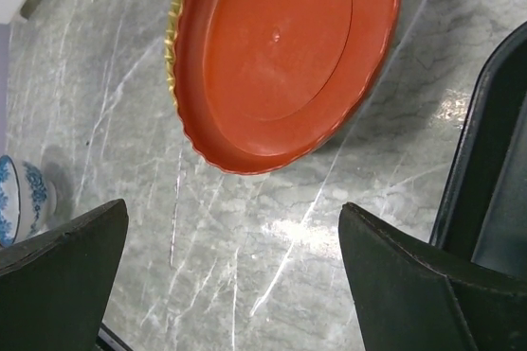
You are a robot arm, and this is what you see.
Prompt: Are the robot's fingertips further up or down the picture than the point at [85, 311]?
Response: In the picture, the robot's fingertips appear further up.

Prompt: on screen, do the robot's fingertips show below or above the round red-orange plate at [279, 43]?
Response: In the 2D image, the robot's fingertips are below the round red-orange plate at [279, 43].

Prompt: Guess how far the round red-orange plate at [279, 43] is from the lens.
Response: That's 9.2 inches.

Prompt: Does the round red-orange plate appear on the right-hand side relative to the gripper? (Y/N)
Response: Y

